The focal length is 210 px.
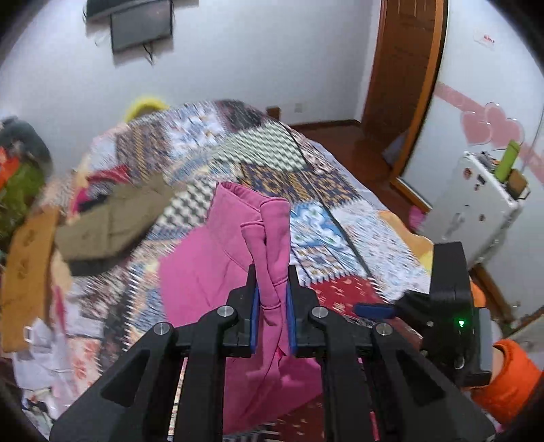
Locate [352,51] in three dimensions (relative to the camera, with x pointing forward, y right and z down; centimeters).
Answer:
(146.8, 78.1, -165.8)

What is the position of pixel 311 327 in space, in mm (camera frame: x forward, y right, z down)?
(75, 15, 44)

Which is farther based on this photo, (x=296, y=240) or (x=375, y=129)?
(x=375, y=129)

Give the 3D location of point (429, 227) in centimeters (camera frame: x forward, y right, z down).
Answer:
(87.5, 82.4, 4.7)

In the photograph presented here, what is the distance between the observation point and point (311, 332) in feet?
0.237

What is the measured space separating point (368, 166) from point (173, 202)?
1.594 metres

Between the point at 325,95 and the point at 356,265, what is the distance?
77.21 inches

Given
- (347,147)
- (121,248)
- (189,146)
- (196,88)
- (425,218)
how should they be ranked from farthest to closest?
1. (347,147)
2. (196,88)
3. (425,218)
4. (189,146)
5. (121,248)

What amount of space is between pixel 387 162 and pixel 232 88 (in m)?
1.426

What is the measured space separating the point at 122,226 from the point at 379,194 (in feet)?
4.718

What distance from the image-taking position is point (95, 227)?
360mm

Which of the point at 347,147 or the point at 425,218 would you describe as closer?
the point at 425,218

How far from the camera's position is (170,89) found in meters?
1.103

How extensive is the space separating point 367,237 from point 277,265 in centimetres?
31.9

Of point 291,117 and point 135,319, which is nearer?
point 135,319

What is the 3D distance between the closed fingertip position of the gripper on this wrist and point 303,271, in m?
0.164

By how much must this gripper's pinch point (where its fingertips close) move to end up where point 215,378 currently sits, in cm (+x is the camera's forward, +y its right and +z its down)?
(-8.2, -1.7, 1.4)

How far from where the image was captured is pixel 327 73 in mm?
1573

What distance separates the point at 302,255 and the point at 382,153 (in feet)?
5.917

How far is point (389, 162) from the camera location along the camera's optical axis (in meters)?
1.578

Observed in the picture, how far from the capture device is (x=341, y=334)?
0.217 ft

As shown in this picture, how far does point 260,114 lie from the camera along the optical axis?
2.096 ft

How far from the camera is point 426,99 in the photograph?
83.2 cm

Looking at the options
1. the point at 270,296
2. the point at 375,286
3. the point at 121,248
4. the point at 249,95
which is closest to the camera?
the point at 270,296

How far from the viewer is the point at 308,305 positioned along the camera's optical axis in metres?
0.088

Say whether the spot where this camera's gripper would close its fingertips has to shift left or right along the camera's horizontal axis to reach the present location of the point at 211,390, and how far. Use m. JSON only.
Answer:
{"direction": "left", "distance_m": 0.018}

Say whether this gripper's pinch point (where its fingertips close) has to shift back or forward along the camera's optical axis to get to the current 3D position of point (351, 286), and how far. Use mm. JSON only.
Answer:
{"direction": "forward", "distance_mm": 138}
